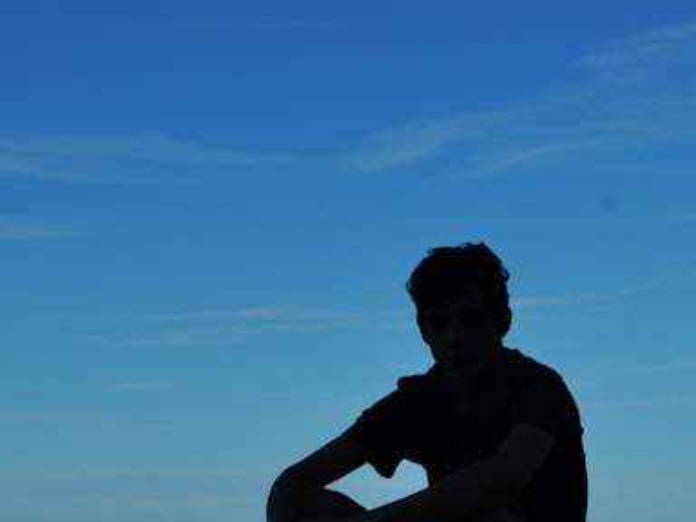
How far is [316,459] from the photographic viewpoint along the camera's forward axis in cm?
772

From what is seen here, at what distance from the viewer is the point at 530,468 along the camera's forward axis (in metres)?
6.98

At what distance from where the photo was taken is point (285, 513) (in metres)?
7.33

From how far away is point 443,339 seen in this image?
780cm

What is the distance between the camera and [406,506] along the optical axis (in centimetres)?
694
